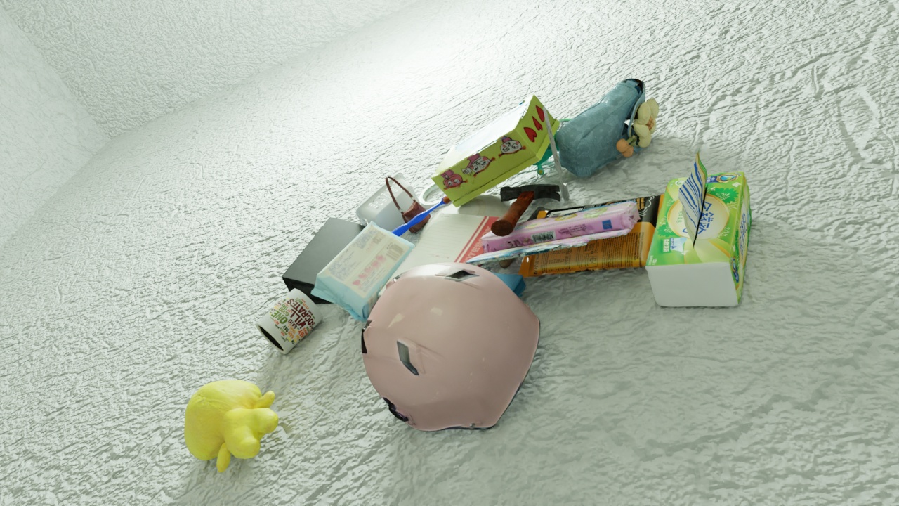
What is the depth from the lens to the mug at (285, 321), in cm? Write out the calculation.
Opposite edges: (269, 341), (311, 299)
True size parallel to the image plane ≈ 10.5 cm
Apparent size = sqrt((311 - 269)^2 + (341 - 299)^2) = 59 px
Focal length ≈ 640 px
Depth = focal length * true size / apparent size = 640 * 10.5 / 59 = 113.9 cm
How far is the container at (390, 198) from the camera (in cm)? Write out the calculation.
Opposite edges: (363, 224), (410, 185)
True size parallel to the image plane ≈ 12.3 cm
Apparent size = sqrt((410 - 363)^2 + (224 - 185)^2) = 61 px
Depth = focal length * true size / apparent size = 640 * 12.3 / 61 = 129.0 cm
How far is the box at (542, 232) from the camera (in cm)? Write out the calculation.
Opposite edges: (482, 245), (639, 216)
True size parallel to the image plane ≈ 22.9 cm
Apparent size = sqrt((639 - 482)^2 + (245 - 216)^2) = 160 px
Depth = focal length * true size / apparent size = 640 * 22.9 / 160 = 91.6 cm
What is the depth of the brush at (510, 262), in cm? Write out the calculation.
Opposite edges: (543, 208), (502, 268)
True size parallel to the image plane ≈ 12.3 cm
Apparent size = sqrt((543 - 502)^2 + (268 - 208)^2) = 73 px
Depth = focal length * true size / apparent size = 640 * 12.3 / 73 = 107.8 cm
